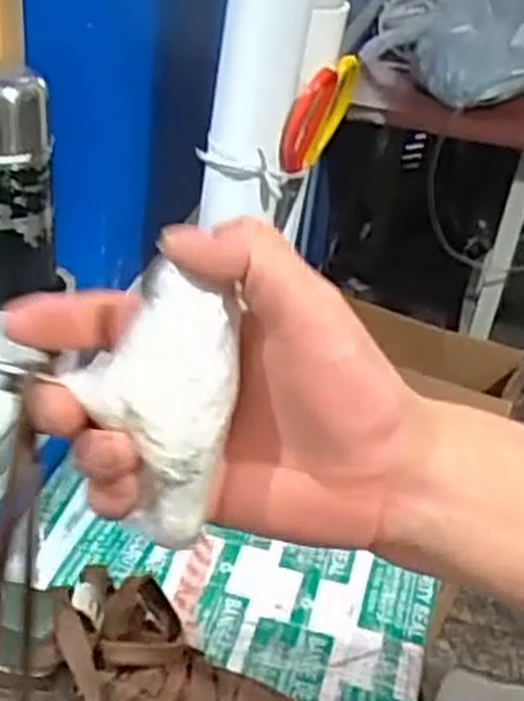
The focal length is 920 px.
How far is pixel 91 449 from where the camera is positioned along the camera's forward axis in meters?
0.34

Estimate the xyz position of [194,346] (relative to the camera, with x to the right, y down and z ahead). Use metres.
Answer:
(-0.024, -0.001, 0.327)

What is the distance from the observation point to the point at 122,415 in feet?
1.08

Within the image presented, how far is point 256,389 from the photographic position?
35.4 centimetres

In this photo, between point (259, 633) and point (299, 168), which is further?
point (299, 168)

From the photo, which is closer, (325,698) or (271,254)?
(271,254)

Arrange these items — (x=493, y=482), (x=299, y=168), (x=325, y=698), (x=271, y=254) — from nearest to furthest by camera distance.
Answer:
(x=271, y=254) < (x=493, y=482) < (x=325, y=698) < (x=299, y=168)

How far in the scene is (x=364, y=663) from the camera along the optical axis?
624 millimetres

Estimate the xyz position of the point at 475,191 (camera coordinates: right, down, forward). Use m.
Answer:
(0.403, -0.298, 1.771)

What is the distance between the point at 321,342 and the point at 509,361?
1.25 metres

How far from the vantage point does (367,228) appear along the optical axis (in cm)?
281.9

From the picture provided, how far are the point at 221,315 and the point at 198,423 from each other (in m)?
0.04

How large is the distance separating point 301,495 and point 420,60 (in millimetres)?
1643

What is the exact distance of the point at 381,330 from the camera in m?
1.43

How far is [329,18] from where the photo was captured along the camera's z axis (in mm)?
774

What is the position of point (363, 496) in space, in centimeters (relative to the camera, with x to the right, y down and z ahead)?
(3.7, 5.3, 33.3)

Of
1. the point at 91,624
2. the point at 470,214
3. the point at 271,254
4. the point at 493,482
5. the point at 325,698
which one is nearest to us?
the point at 271,254

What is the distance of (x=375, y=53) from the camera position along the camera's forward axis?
189.4cm

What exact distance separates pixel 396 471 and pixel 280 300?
0.08 meters

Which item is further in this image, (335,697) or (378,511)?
(335,697)

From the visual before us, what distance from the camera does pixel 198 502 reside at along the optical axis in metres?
0.34

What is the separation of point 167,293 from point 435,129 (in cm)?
140.1
